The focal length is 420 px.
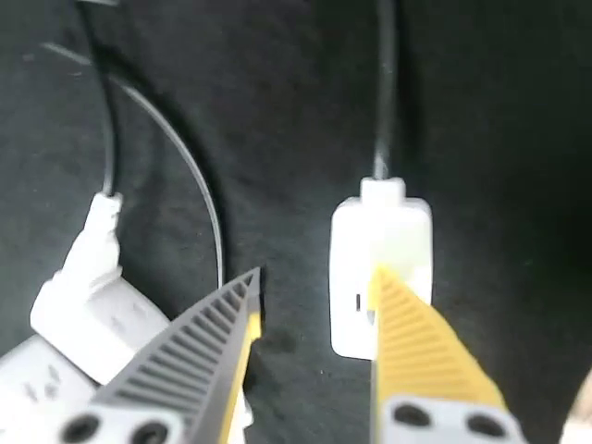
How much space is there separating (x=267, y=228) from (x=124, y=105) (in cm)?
7.5

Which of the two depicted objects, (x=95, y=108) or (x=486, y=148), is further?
(x=95, y=108)

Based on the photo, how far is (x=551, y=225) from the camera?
0.452 feet

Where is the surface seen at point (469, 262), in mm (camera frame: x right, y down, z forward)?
(65, 16, 149)

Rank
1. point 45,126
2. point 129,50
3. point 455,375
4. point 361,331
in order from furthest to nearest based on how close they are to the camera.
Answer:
point 45,126 > point 129,50 > point 361,331 > point 455,375

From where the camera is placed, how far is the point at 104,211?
0.590 ft

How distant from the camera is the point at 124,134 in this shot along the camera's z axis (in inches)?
6.76

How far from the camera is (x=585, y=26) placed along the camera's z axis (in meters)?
0.119

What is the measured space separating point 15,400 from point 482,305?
20.3 centimetres

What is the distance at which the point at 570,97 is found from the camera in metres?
0.126

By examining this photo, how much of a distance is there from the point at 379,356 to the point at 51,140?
0.538 ft

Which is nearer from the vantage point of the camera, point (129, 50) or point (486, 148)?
point (486, 148)

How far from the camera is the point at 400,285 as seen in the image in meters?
0.119

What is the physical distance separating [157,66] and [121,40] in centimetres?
1.7

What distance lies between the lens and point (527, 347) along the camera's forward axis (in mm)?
152

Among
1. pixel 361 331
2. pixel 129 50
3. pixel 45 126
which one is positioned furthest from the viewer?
pixel 45 126

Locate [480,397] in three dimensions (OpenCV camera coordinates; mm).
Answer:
(37, 35, 81)

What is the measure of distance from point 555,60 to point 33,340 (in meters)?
0.247

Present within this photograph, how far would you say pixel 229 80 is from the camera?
0.153 metres

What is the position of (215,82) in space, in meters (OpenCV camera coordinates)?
(-0.026, -0.049, 0.155)

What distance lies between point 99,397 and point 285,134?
4.09 inches

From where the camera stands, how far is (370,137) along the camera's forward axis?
5.73 inches

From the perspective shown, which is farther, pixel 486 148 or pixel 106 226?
pixel 106 226
